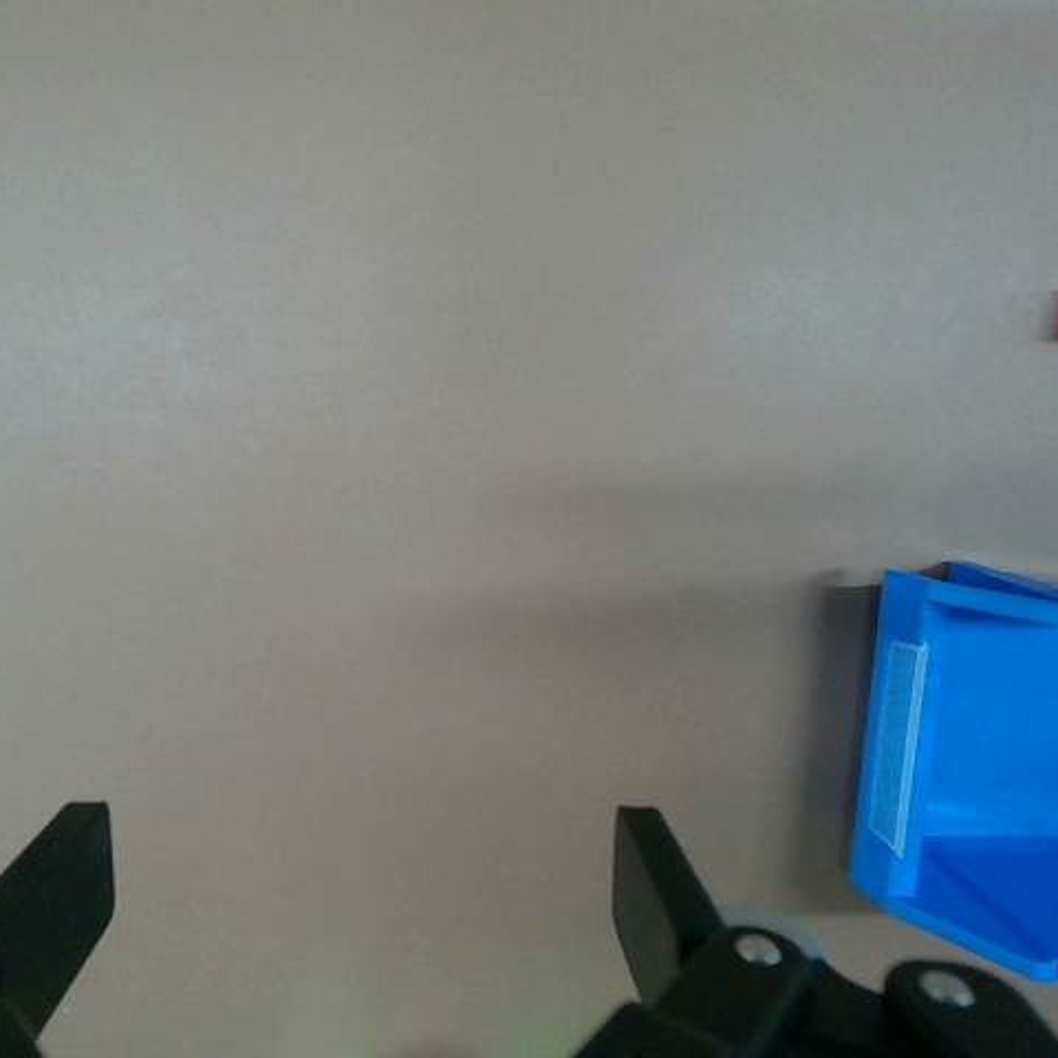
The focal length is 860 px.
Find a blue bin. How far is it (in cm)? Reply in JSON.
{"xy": [988, 792], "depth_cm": 65.9}
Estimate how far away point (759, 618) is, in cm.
64.4
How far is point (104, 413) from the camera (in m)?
0.617
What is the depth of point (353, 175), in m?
0.594
